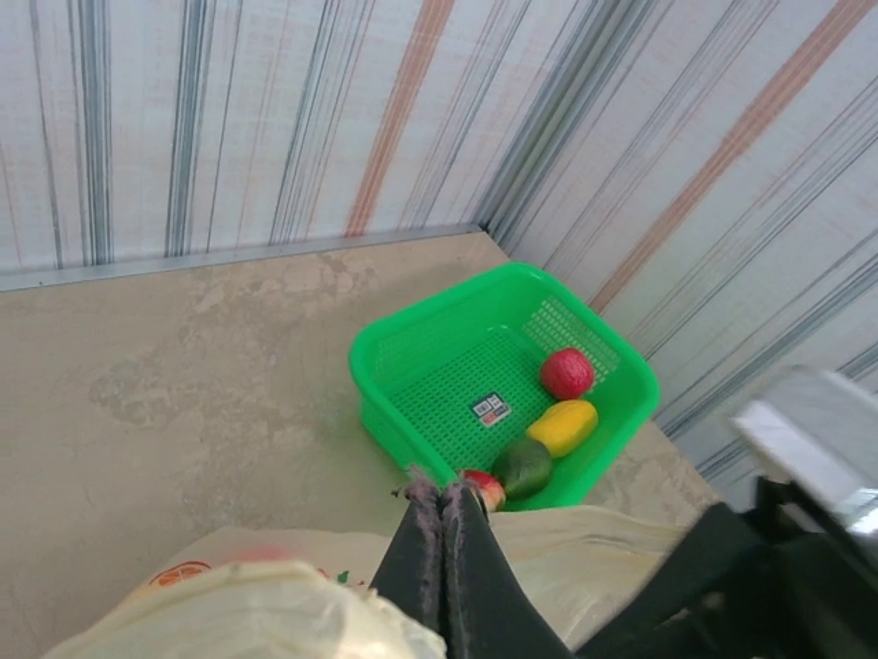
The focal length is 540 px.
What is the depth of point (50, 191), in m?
0.523
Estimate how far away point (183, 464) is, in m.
0.478
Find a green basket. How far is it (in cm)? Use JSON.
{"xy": [428, 364], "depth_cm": 66.5}
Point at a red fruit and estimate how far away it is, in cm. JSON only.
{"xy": [568, 371], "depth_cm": 69.1}
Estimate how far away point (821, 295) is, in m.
0.658
